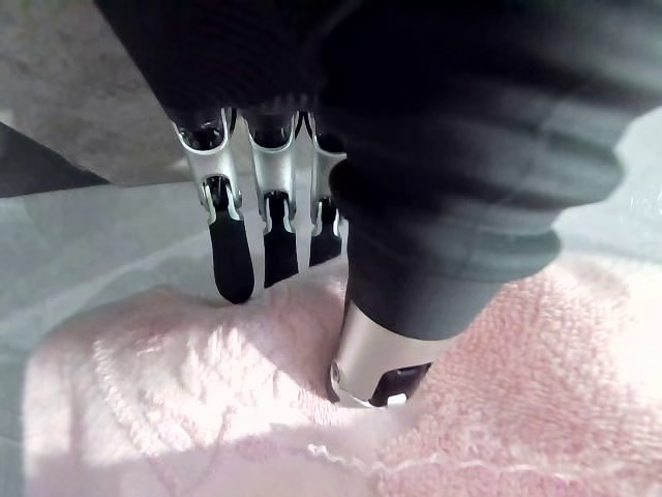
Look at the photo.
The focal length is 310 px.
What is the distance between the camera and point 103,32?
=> 10.3 centimeters
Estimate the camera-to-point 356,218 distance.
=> 7.2 centimeters
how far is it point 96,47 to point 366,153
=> 11.5 centimeters
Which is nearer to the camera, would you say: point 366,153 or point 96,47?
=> point 366,153
